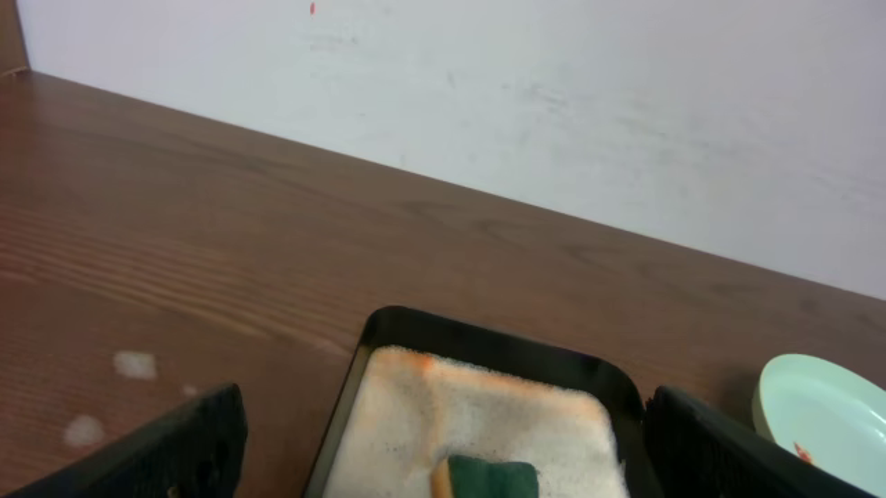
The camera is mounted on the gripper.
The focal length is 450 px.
Q: Is 120 millimetres more than the distance from the fingertips to the sponge at 465,477? Write 1 for yes and 0 for no.
A: 0
Q: Is 140 millimetres more than the distance from the fingertips to the rectangular tray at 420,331? Write 1 for yes and 0 for no.
A: 0
